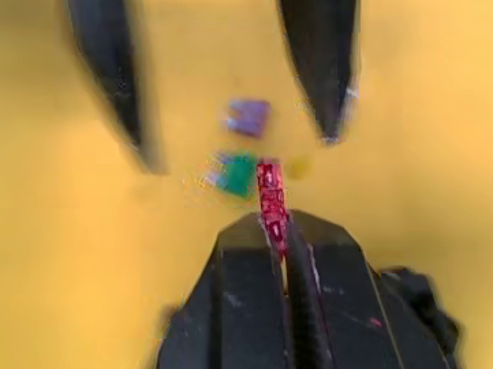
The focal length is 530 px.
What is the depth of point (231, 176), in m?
0.225
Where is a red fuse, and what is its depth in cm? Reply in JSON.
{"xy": [272, 207], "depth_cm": 9.4}
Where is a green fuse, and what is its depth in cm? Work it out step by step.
Location: (234, 172)
Edge pixels: (227, 193), (241, 152)
Apparent size = √((241 - 227)² + (193 - 152)²) = 43 px
Actual size ≈ 1.9 cm
Distance = focal length · actual size / apparent size = 530 · 1.9 / 43 = 23.4 cm
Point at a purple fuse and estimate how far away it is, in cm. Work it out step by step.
Location: (250, 115)
Edge pixels: (228, 111), (266, 121)
Apparent size = √((266 - 228)² + (121 - 111)²) = 39 px
Actual size ≈ 1.8 cm
Distance = focal length · actual size / apparent size = 530 · 1.8 / 39 = 24.5 cm
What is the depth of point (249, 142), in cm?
23.5
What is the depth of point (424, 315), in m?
0.166
